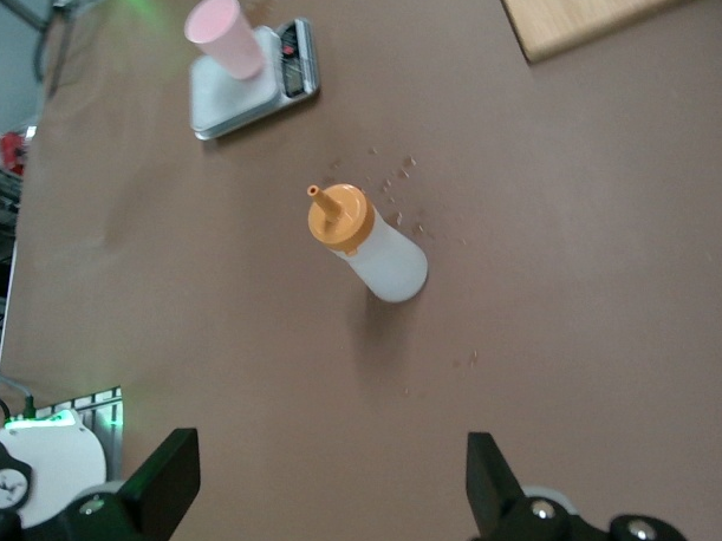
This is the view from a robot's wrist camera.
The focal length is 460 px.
Question: How far back from the lens is the surface at (476, 504)? (in centimeters) No need to be exact.
Answer: 13

Question: What's the z-distance of the sauce at (364, 243) from the camera? (in centimeters) No need to be exact.
Answer: 36

Question: I'm checking: the pink cup at (218, 31) further than 30 centimetres from the camera?
Answer: yep

Question: Between the sauce at (364, 243) and the pink cup at (218, 31), what's the distance? (in centimeters) No need to be exact.
Answer: 40

Question: For the surface at (259, 246) and the surface at (492, 346), which is farther from the camera?
Answer: surface at (259, 246)

Question: What distance separates the surface at (275, 225) from the camera? (in centimeters) No need to be exact.
Answer: 60

